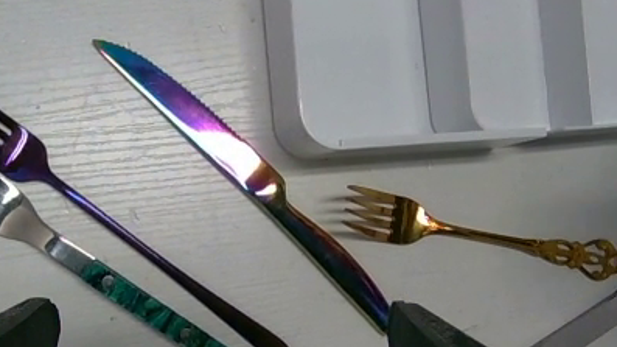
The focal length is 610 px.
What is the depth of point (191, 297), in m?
0.311
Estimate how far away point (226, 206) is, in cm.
31.6
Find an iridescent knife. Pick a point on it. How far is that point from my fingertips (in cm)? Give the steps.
Where the fingertips would meet: pixel (219, 316), depth ≈ 14.9 cm
Iridescent knife: pixel (230, 154), depth ≈ 31.5 cm
Ahead = object depth - fingertip depth = 31.5 - 14.9 = 16.6 cm
Right of the fingertips ≈ 0.0 cm
Down from the fingertips ≈ -6.4 cm
Total distance = √(ahead² + right² + down²) = √(16.6² + 0.0² + (-6.4)²) = 17.8 cm
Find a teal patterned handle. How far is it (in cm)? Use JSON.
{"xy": [100, 276], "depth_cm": 29.2}
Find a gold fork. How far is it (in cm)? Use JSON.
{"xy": [393, 218], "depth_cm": 33.7}
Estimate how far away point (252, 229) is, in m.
0.320
